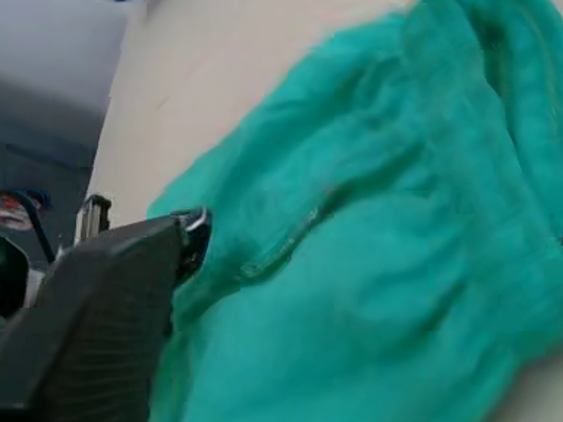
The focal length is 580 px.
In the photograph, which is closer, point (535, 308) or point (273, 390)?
point (535, 308)

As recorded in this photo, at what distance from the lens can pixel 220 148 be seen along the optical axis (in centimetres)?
27.6

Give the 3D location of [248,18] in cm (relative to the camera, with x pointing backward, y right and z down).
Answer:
(-43.8, -2.4, -14.6)

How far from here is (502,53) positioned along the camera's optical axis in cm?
15.0

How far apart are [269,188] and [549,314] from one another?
14.2 cm

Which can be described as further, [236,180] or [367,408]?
[236,180]

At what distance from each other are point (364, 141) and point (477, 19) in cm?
5.8

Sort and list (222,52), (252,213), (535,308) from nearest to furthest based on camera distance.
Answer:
(535,308)
(252,213)
(222,52)

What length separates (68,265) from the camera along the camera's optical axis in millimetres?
72

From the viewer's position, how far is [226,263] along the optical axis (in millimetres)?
260

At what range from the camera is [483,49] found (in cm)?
15.2

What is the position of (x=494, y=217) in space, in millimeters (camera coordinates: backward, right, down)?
(-132, 51, 2)

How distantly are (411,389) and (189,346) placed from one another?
14.6 centimetres

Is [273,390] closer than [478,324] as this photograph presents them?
No

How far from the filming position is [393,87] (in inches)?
7.55

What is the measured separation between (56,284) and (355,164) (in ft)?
0.455

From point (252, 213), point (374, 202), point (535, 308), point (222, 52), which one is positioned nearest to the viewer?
point (535, 308)

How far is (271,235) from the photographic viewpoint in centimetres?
23.7

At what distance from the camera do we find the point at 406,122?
7.05 inches

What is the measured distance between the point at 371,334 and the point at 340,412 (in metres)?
0.029

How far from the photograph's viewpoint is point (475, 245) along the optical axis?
0.449ft

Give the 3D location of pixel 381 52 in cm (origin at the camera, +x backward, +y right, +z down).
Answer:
(-19.7, 3.5, -5.5)

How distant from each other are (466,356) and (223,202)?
151 mm
